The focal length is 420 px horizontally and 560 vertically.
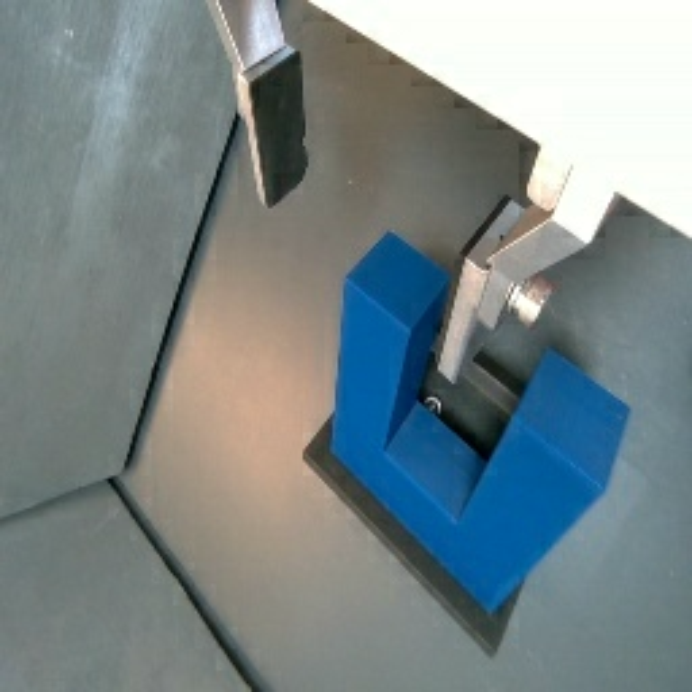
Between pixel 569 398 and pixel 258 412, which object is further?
pixel 258 412

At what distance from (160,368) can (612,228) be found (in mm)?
312

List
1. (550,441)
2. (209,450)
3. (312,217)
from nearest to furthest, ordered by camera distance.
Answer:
(550,441), (312,217), (209,450)

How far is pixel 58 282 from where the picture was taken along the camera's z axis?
0.970 ft

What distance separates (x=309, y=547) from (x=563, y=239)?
232mm

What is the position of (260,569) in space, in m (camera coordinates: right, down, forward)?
(-0.055, 0.119, 0.297)

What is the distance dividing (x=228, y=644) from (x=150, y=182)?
257mm

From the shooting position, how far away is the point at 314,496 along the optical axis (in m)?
0.277

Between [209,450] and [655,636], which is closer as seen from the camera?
[655,636]

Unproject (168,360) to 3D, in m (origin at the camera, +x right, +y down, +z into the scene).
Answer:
(-0.134, 0.009, 0.333)

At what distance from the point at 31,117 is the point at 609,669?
404 millimetres

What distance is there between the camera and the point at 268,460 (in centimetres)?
29.2

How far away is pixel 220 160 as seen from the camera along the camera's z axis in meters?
0.297

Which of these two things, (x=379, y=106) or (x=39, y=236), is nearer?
(x=379, y=106)

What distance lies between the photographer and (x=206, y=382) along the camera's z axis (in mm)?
316

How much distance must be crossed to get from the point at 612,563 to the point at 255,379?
22.2 centimetres

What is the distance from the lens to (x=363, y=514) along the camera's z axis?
0.723 feet

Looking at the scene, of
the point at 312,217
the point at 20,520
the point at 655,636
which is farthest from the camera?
the point at 20,520

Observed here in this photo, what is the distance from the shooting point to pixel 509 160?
0.726 feet

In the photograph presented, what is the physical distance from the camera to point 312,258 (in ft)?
0.900

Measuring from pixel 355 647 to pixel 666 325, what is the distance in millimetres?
219

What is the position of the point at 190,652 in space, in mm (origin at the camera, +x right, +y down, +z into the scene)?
(-107, 167, 303)

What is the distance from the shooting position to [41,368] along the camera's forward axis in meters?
0.310
